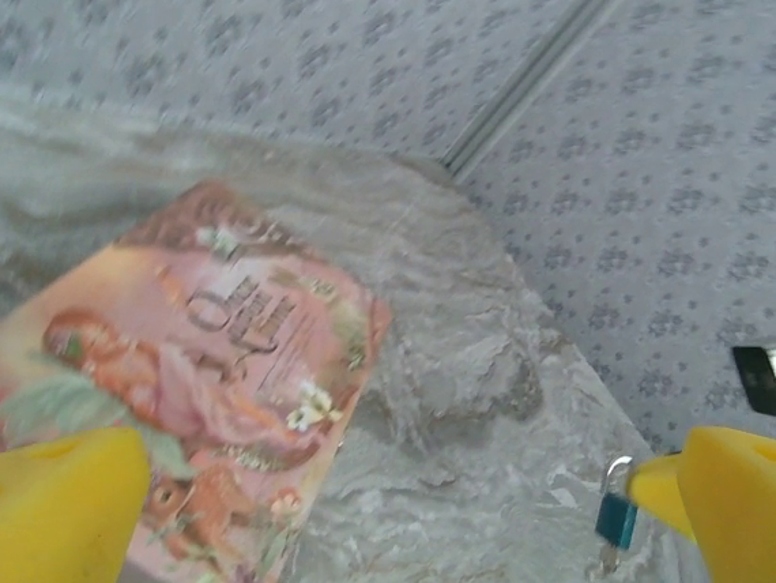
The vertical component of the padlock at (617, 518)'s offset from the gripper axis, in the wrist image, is nineteen centimetres down.
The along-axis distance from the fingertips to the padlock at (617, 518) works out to fourteen centimetres.
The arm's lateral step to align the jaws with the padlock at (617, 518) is twelve centimetres right.
